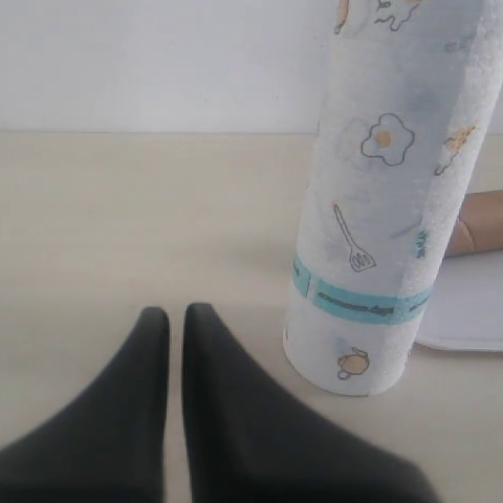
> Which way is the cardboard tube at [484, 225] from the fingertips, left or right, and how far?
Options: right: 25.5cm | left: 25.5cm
right: 25.5cm
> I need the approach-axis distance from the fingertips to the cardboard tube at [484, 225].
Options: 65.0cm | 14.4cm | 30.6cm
30.6cm
